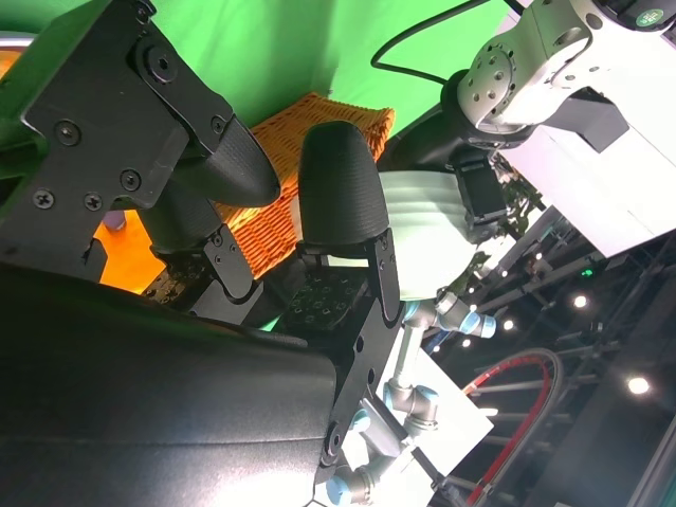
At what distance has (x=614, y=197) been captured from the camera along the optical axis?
2400 mm

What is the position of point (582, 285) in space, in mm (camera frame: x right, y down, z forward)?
(3053, 397, 5048)

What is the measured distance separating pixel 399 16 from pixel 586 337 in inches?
201.06

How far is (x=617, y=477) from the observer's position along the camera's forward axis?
2917 mm

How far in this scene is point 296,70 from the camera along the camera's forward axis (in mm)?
386

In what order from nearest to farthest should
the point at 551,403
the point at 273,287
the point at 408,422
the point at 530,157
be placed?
the point at 273,287 < the point at 408,422 < the point at 530,157 < the point at 551,403

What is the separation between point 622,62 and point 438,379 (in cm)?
194.4

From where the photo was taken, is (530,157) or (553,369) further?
(553,369)

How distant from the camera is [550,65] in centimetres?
25.4

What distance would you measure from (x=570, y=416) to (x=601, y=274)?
1.884 meters

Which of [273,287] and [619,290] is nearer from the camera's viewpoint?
[273,287]

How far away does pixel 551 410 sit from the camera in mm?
4211

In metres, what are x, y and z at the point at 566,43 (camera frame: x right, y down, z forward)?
(0.137, -0.126, 0.242)

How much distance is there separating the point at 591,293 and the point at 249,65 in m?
5.596

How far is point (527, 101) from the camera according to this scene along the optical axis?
28.5cm

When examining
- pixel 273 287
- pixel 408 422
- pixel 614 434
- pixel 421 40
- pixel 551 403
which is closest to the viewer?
pixel 421 40

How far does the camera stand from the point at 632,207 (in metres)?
2.359

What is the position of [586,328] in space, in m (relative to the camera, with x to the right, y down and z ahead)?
(2.898, 0.876, 4.706)

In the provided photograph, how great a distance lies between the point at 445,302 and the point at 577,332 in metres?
4.406

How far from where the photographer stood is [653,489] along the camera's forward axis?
8.104ft

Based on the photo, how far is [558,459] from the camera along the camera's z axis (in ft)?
11.438

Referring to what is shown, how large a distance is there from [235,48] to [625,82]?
2.407 metres

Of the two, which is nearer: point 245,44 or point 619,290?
point 245,44
